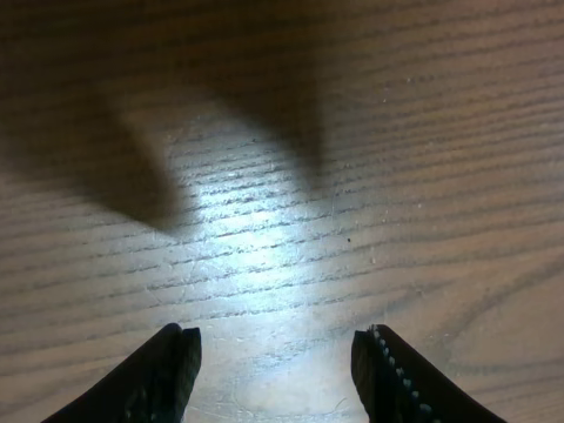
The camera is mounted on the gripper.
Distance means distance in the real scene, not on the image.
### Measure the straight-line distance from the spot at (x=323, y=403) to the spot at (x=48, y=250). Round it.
13 cm

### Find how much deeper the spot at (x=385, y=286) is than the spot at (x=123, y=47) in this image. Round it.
5 cm

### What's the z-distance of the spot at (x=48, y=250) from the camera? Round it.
11 cm

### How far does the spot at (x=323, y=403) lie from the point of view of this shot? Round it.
17 cm

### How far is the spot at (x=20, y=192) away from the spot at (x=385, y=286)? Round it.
12 cm

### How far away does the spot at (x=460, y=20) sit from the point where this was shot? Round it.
10 cm

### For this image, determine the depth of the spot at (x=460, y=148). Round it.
12 cm

